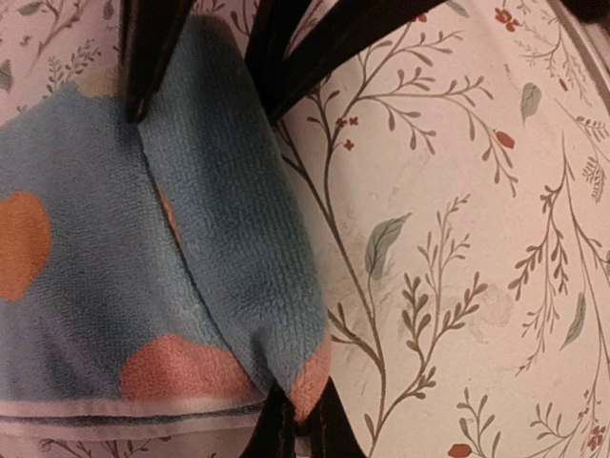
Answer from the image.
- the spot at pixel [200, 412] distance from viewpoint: 9 cm
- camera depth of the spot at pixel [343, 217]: 11 cm
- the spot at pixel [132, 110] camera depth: 7 cm
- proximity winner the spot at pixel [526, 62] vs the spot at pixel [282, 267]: The spot at pixel [282, 267]
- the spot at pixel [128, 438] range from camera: 9 cm
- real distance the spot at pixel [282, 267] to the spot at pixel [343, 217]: 4 cm
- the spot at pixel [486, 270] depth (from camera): 11 cm
